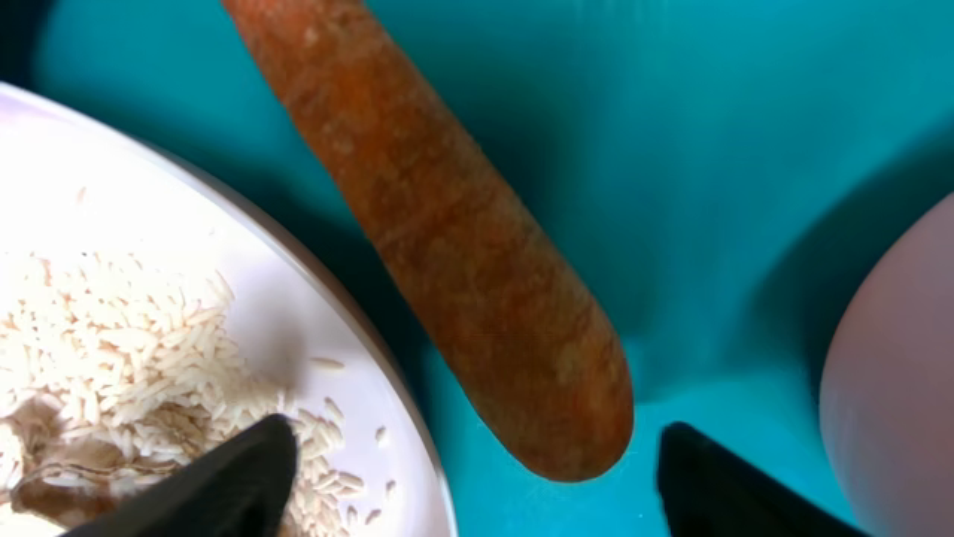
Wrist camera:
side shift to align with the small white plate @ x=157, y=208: Left: 2.4 in.
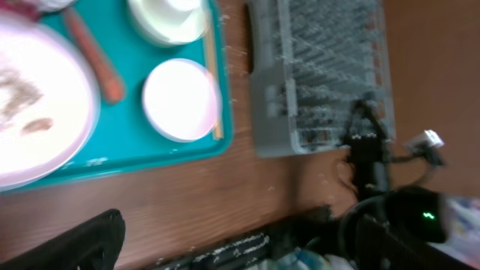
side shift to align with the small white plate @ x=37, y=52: Left: 9.3 in.
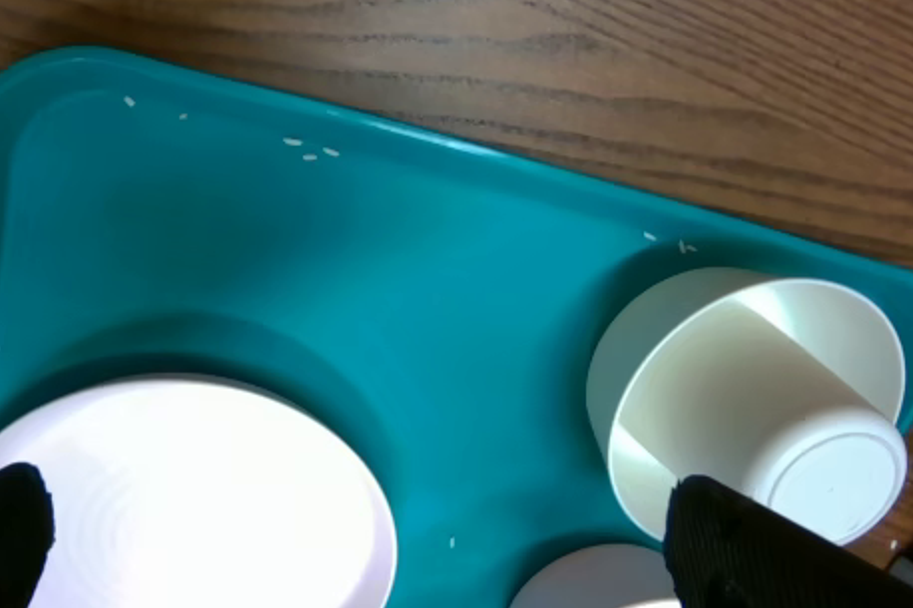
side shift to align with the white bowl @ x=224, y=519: Left: 2.4 in.
